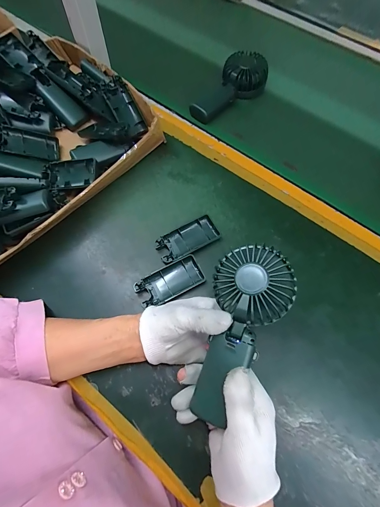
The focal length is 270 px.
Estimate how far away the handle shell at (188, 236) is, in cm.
40.0
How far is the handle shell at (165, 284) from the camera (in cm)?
37.6
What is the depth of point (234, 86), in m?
0.486
